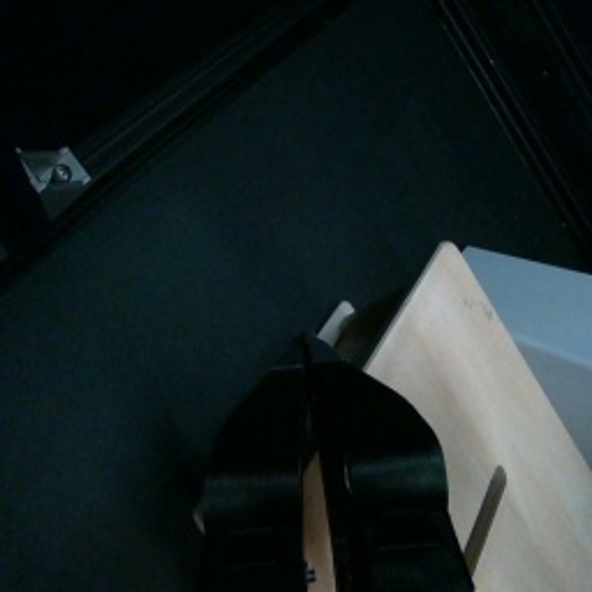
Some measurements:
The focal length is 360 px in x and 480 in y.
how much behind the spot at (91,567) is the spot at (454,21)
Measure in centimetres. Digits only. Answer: 17.2
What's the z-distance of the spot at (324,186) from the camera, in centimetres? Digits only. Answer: 25.7
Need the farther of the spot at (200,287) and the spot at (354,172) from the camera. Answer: spot at (354,172)
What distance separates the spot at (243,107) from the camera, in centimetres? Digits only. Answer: 24.2
